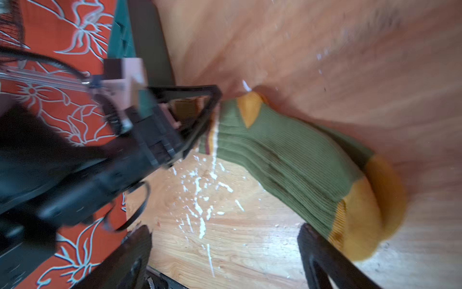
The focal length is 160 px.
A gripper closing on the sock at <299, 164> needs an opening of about 3.1 inches.
